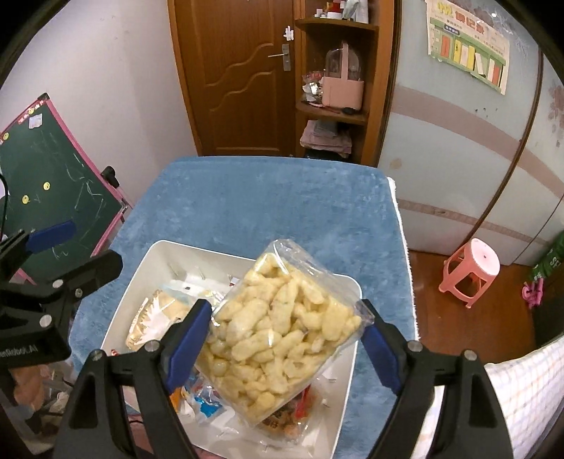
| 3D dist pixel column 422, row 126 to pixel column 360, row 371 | 33.1 in |
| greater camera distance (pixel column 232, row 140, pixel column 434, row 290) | pixel column 232, row 140 |
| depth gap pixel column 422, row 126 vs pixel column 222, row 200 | 5.2 in |
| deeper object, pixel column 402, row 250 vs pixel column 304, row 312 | pixel column 402, row 250 |
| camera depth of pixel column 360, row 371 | 10.0 in |
